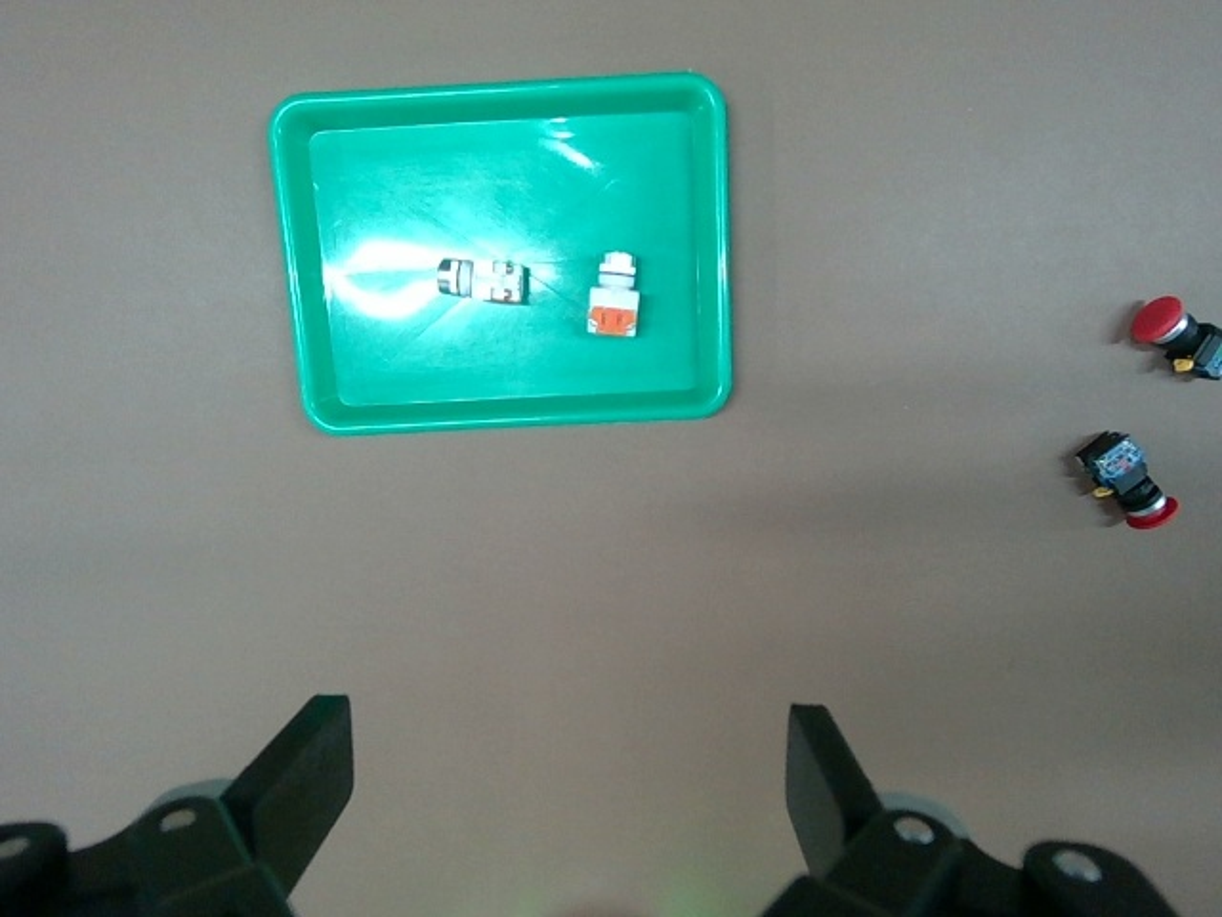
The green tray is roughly 335 millimeters across.
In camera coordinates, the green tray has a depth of 568 millimeters.
